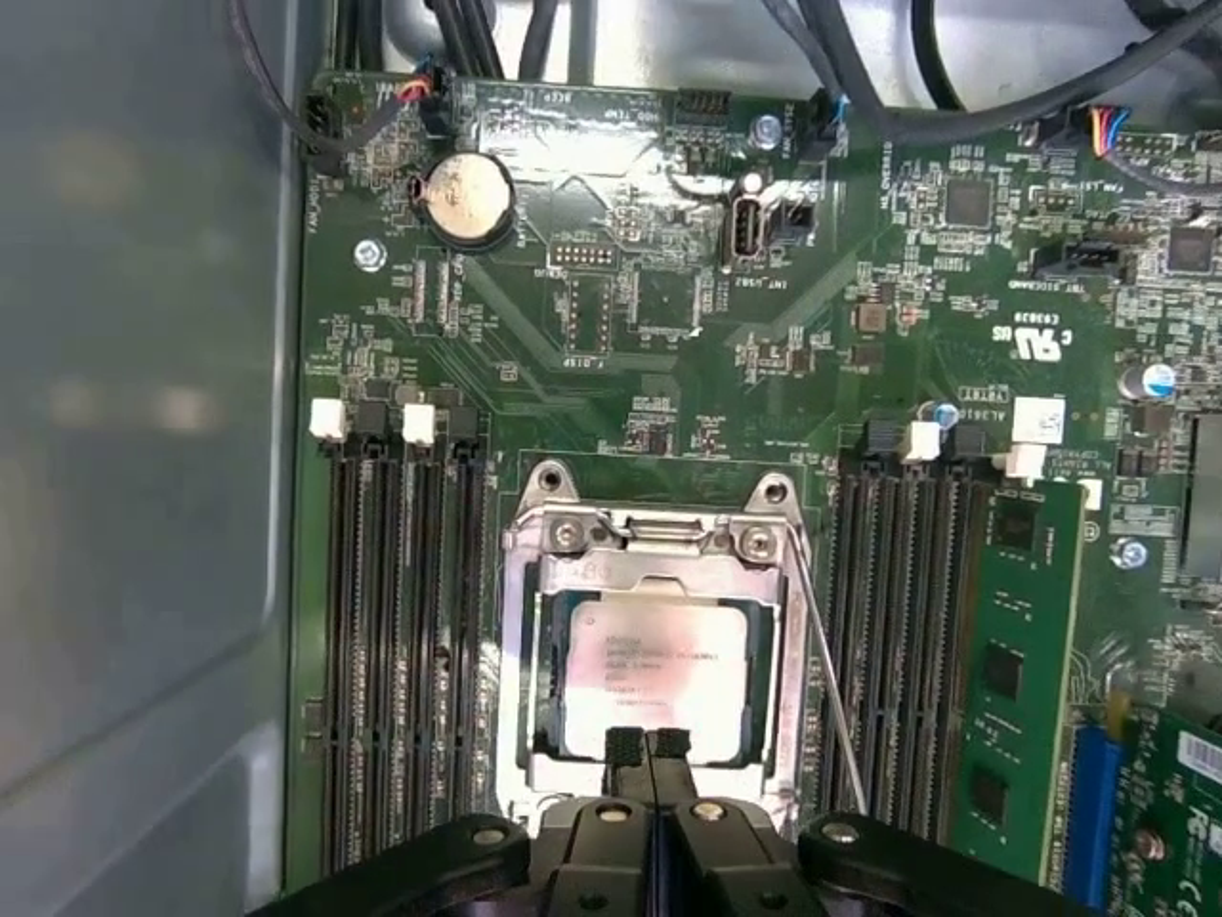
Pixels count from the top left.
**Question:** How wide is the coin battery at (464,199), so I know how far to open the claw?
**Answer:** 0.9 in.

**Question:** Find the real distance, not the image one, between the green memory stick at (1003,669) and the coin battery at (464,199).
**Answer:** 6.5 in.

